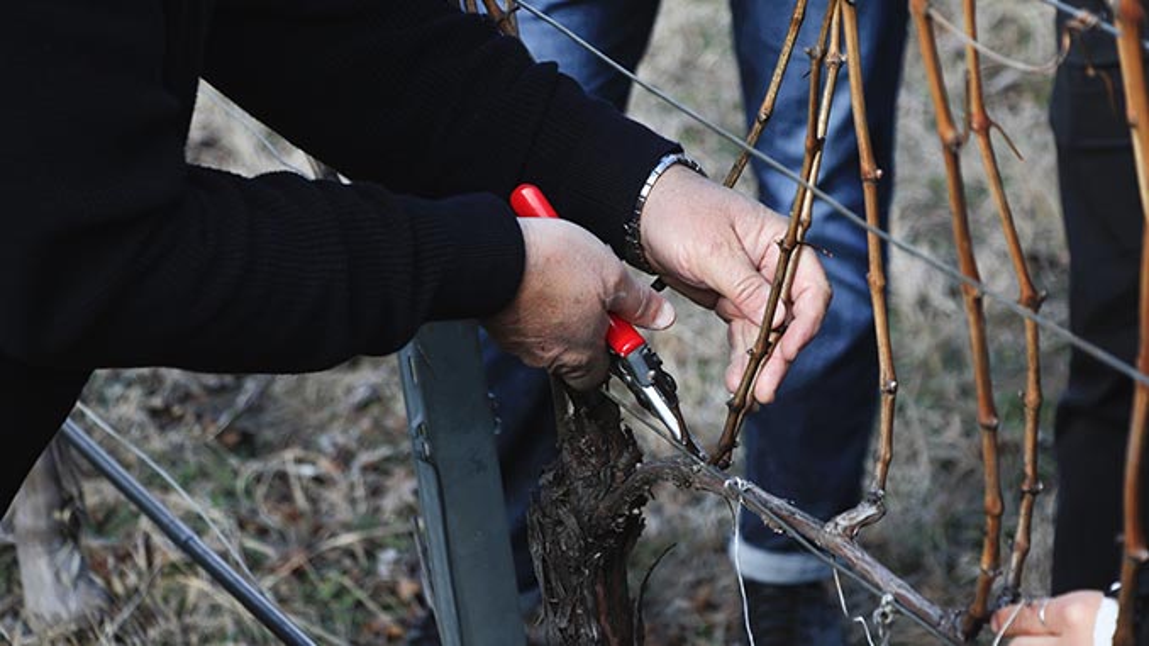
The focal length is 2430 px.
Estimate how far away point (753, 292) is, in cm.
138.3
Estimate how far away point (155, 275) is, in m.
1.19
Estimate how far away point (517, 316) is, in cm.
130.1
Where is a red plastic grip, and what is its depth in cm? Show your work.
Pixel: (544, 209)
Edges: (519, 185), (632, 351)
Size in the image = √((632 - 519)² + (351 - 185)²) = 201 px
True size ≈ 11.5 cm
Depth = focal length × true size / size in the image = 2430 × 11.5 / 201 = 139.0 cm
